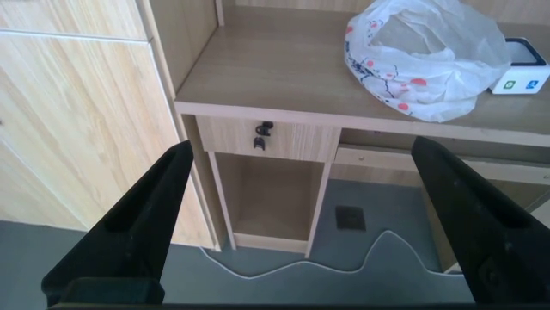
Q1. please estimate depth for the spot at (365, 217)
[A] 505 millimetres
[B] 1084 millimetres
A1. B

Q2. Taking the spot at (498, 288) as the closer one, how much farther is the spot at (88, 117)?
[A] 232 millimetres
[B] 162 millimetres
[C] 332 millimetres
[D] 476 millimetres
A2. D

Q3. the depth at the spot at (279, 277)?
[A] 3844 millimetres
[B] 1512 millimetres
[C] 2411 millimetres
[D] 948 millimetres
A3. D

Q4. What distance separates the spot at (355, 112) from the camera?
[A] 980 millimetres
[B] 495 millimetres
[C] 250 millimetres
[D] 126 millimetres
A4. B

Q5. I need to know: is the spot at (335, 277) nearer the camera than the spot at (440, 190) is?
[A] No
[B] Yes
A5. A

Q6. Distance from the spot at (365, 217) to the spot at (498, 288)?
[A] 1058 millimetres
[B] 1723 millimetres
A6. A

